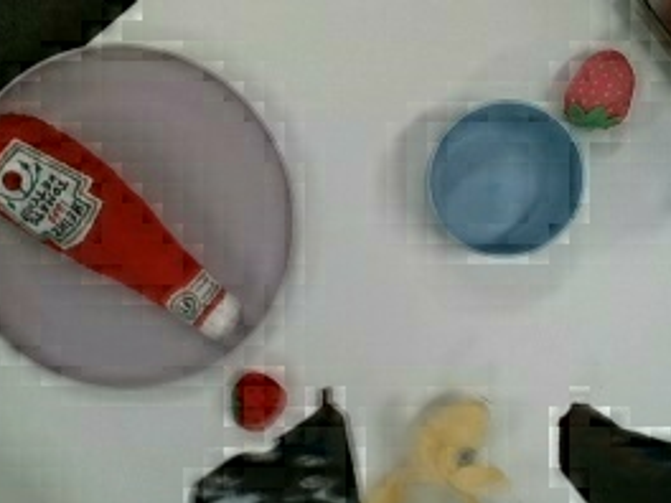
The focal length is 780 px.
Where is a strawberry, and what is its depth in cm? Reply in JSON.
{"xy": [601, 87], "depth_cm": 56.4}
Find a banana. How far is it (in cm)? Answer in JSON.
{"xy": [443, 463], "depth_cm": 59.5}
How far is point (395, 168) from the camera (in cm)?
59.8
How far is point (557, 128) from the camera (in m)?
0.574
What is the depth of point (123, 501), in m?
0.590
